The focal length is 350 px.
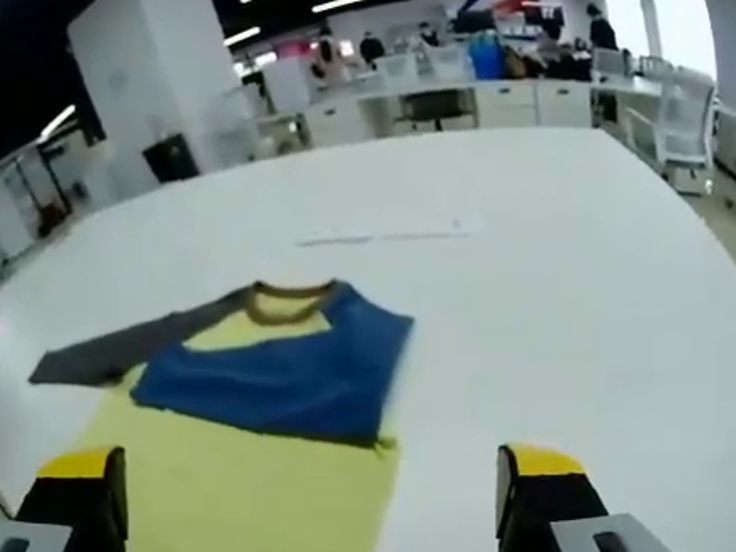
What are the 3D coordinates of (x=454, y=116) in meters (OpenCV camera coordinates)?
(0.832, -1.458, 2.978)

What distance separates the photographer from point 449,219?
0.549 meters

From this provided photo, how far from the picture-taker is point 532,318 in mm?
344

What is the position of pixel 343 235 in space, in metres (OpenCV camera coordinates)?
(-0.039, -0.066, 0.571)

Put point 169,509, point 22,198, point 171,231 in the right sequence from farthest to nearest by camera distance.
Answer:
point 22,198, point 171,231, point 169,509

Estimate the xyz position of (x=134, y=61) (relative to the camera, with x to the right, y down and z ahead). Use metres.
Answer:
(-1.865, -1.896, 2.121)

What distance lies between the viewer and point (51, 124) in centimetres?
424.2

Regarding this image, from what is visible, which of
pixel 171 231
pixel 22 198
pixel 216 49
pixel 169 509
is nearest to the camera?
pixel 169 509

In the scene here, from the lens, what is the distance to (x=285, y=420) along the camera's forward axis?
11.53 inches

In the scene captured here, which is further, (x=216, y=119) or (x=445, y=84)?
(x=216, y=119)

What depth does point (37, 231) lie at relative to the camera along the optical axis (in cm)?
468.7

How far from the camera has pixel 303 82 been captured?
88.12 inches

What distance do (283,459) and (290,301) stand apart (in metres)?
0.219

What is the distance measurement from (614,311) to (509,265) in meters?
0.150

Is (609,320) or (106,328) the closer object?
(609,320)

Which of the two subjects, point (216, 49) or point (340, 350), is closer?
point (340, 350)

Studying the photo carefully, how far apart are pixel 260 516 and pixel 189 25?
359.6 centimetres

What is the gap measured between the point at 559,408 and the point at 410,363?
0.486 ft

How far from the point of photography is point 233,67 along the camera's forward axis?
9.695ft

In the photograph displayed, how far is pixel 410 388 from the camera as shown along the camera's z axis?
0.307m

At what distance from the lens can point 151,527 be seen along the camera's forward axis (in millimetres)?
207

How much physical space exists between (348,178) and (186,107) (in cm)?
244.6

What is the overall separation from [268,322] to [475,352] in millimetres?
245
